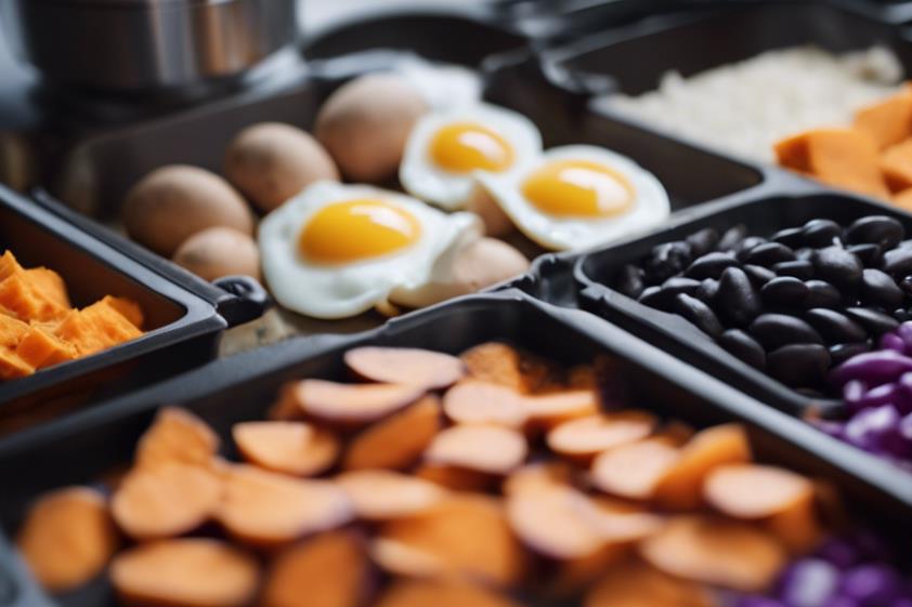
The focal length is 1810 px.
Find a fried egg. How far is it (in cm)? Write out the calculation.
Location: (353, 247)
Endpoints: (261, 262), (480, 225)
Size in the image = √((480 − 261)² + (262 − 225)²) = 222 px
Actual size ≈ 8.4 cm
Depth = focal length × actual size / size in the image = 1810 × 8.4 / 222 = 68.5 cm
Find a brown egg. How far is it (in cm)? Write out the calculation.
Location: (182, 207)
Endpoints: (121, 212), (245, 201)
Size in the image = √((245 − 121)² + (212 − 201)²) = 124 px
Actual size ≈ 5.0 cm
Depth = focal length × actual size / size in the image = 1810 × 5.0 / 124 = 73.0 cm
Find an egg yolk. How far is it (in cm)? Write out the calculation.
Location: (356, 232)
Endpoints: (299, 239), (418, 222)
Size in the image = √((418 − 299)² + (239 − 222)²) = 120 px
Actual size ≈ 4.6 cm
Depth = focal length × actual size / size in the image = 1810 × 4.6 / 120 = 69.4 cm
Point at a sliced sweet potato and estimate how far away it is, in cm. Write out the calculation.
Location: (716, 553)
Endpoints: (643, 541), (785, 563)
Size in the image = √((785 − 643)² + (563 − 541)²) = 144 px
Actual size ≈ 4.1 cm
Depth = focal length × actual size / size in the image = 1810 × 4.1 / 144 = 51.5 cm
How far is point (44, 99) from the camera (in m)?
0.79
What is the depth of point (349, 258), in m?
0.69
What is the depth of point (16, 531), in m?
0.52
